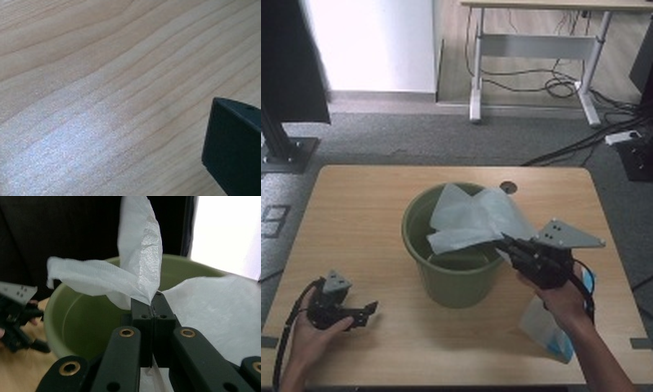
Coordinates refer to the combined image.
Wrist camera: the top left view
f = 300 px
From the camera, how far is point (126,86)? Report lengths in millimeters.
139 mm

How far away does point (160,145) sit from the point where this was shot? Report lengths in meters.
0.128 m

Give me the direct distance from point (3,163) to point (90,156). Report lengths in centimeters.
3.4 cm

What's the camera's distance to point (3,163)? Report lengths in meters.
0.108 m

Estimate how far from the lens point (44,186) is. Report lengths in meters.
0.108 m

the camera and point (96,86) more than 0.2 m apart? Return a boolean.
false

